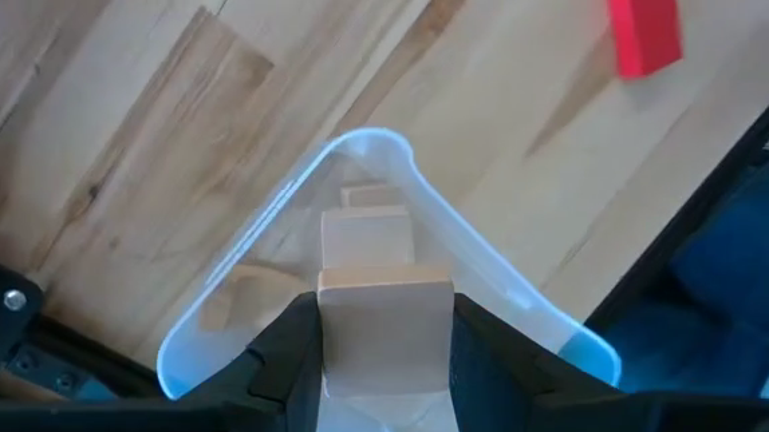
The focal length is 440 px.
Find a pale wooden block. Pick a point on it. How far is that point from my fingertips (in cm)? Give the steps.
Where the fingertips would meet: at (383, 317), depth ≈ 11.0 cm
Pale wooden block: at (386, 304), depth ≈ 9.5 cm
Ahead = object depth − fingertip depth = 9.5 − 11.0 = -1.5 cm
Right of the fingertips ≈ -0.1 cm
Down from the fingertips ≈ -0.5 cm
Total distance = √(ahead² + right² + down²) = √((-1.5)² + (-0.1)² + (-0.5)²) = 1.6 cm
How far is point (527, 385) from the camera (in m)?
0.065
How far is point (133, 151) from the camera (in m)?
0.219
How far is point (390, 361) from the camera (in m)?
0.099
